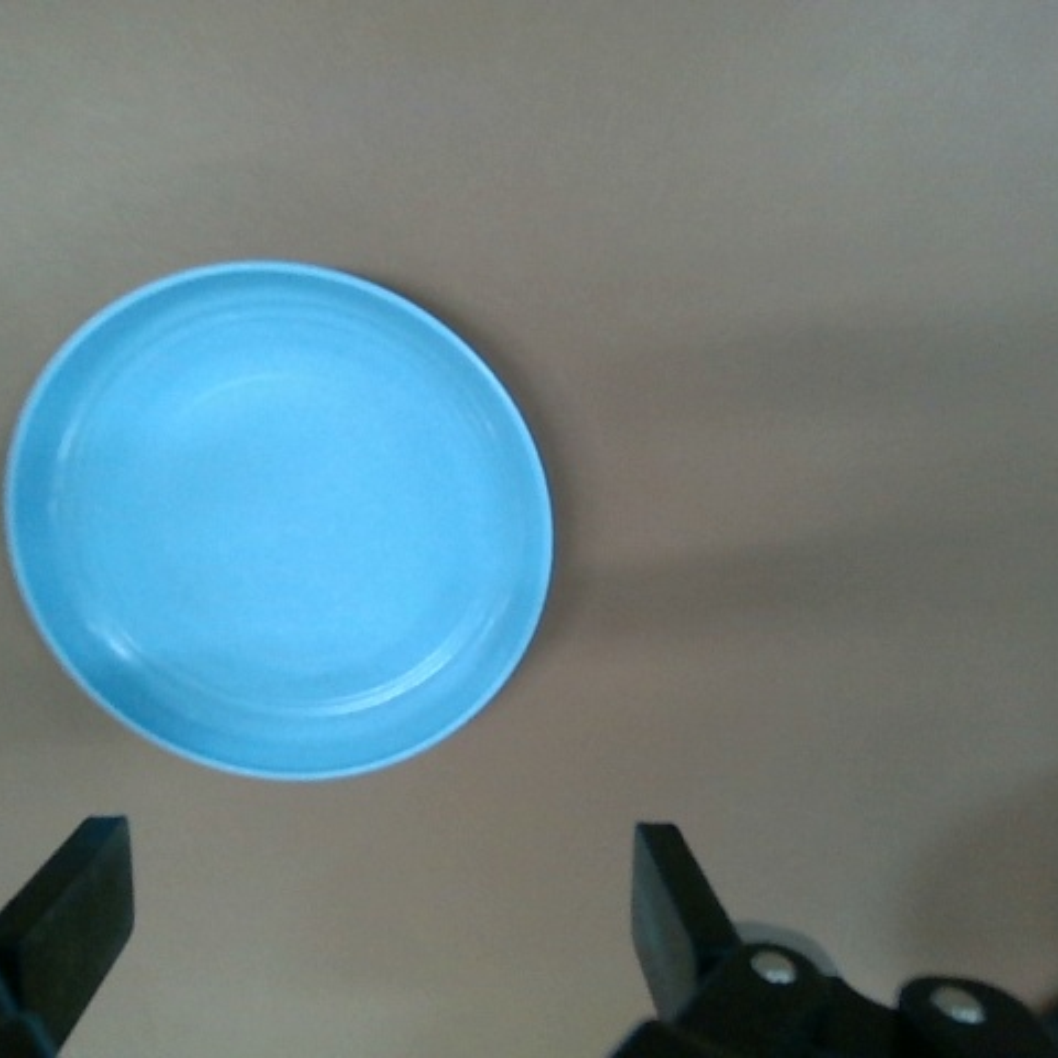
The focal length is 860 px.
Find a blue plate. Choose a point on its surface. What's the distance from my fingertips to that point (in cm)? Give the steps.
Where the fingertips would meet: at (390, 843), depth ~ 16.4 cm
Blue plate: at (281, 523), depth ~ 32.6 cm
Forward = object depth - fingertip depth = 32.6 - 16.4 = 16.2 cm
Right of the fingertips ~ -5.2 cm
Down from the fingertips ~ -6.3 cm
Total distance = sqrt(forward**2 + right**2 + down**2) = sqrt(16.2**2 + (-5.2)**2 + (-6.3)**2) = 18.1 cm
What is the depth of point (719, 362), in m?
0.311
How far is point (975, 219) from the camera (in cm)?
29.4
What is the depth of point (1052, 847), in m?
0.378
